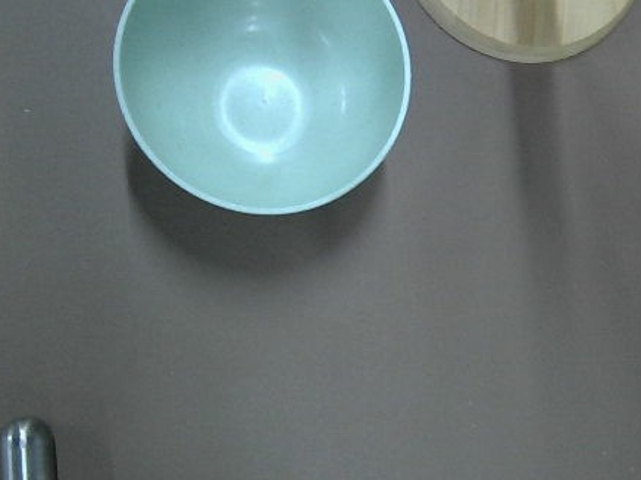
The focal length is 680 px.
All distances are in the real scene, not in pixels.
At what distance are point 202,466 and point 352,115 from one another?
7.65 inches

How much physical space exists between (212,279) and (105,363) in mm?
68

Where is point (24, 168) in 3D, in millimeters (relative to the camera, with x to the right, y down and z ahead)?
(-150, -36, 350)

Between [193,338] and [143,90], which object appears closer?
[143,90]

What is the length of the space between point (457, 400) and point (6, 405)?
0.757 ft

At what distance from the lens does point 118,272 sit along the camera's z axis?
35.0cm

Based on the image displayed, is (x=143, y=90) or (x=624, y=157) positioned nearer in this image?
(x=143, y=90)

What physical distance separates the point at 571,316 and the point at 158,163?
23.5 centimetres

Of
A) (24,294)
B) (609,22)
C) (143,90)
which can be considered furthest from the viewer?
(609,22)

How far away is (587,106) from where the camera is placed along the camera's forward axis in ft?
1.271

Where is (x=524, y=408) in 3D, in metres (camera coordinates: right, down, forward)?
(0.111, 0.093, 0.366)

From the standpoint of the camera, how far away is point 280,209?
30.5 cm

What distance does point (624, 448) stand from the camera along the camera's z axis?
370 millimetres

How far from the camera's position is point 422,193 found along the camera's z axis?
371mm

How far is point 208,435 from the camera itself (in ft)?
1.136

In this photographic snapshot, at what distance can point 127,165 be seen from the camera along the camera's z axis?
1.168 ft

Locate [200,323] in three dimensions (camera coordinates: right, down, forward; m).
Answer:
(-0.062, 0.043, 0.352)

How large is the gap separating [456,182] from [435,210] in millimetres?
20

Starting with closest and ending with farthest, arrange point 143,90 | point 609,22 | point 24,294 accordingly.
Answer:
point 143,90, point 24,294, point 609,22

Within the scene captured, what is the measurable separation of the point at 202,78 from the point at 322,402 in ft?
0.586

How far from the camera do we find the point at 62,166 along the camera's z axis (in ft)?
1.156

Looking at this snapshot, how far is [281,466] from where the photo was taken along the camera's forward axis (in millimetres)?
349

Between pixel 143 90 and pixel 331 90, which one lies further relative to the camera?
pixel 331 90
